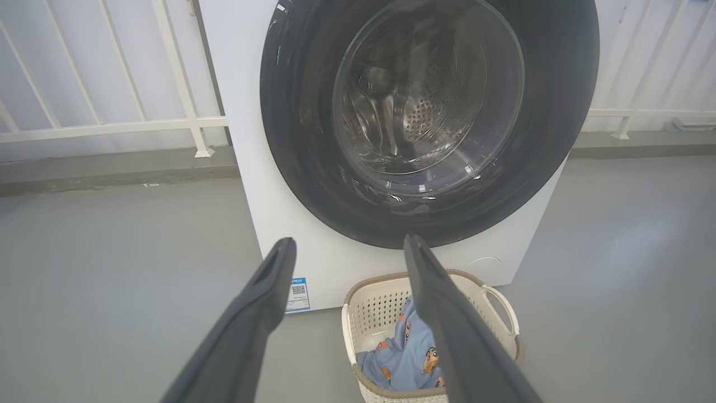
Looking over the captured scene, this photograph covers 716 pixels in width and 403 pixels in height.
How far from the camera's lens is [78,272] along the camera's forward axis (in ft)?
2.383

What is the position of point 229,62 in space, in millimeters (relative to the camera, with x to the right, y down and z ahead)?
(-160, -166, 342)

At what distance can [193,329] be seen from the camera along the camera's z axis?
0.597m

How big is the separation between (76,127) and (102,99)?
0.575 ft

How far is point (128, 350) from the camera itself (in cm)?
55.2

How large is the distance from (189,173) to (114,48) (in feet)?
1.683

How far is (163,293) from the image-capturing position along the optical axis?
681 mm

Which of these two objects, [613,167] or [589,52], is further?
[613,167]

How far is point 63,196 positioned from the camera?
108.8cm

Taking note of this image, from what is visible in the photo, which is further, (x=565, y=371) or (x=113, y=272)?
(x=113, y=272)

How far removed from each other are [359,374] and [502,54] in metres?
0.508

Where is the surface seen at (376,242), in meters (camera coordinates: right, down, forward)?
(0.033, 0.084, 0.496)

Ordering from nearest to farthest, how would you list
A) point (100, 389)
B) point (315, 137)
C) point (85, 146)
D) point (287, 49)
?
1. point (287, 49)
2. point (315, 137)
3. point (100, 389)
4. point (85, 146)

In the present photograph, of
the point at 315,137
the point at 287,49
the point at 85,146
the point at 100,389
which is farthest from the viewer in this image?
the point at 85,146

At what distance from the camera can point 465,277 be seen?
56.1cm

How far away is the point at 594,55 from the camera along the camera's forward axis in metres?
0.358

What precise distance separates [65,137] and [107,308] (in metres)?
0.942

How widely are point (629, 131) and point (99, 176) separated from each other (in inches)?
101.34

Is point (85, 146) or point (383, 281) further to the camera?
point (85, 146)

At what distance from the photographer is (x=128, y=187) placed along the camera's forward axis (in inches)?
45.25

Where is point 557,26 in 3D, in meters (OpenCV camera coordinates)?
(0.259, -0.221, 0.347)

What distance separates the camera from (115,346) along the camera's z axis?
55.8cm

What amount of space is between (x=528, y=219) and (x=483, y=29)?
38.6 centimetres
